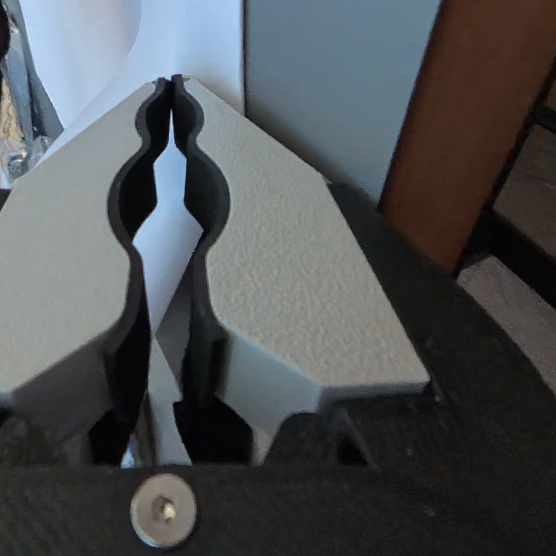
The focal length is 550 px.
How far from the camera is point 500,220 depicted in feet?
3.999

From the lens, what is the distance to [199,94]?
0.114 meters

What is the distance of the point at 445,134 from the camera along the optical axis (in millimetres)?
92

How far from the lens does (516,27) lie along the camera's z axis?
80 millimetres

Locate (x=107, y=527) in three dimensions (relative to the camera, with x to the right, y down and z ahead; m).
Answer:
(-0.016, 0.021, 0.055)

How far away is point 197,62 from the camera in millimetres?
132

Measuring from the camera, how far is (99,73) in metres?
0.238

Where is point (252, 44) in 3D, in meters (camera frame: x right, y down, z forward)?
(-0.005, -0.051, 0.110)

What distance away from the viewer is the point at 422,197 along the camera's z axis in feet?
0.344

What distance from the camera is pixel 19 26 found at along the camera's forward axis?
0.434 metres

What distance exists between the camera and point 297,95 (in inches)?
4.11

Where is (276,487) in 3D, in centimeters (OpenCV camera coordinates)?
(-0.1, 1.8, 6.0)
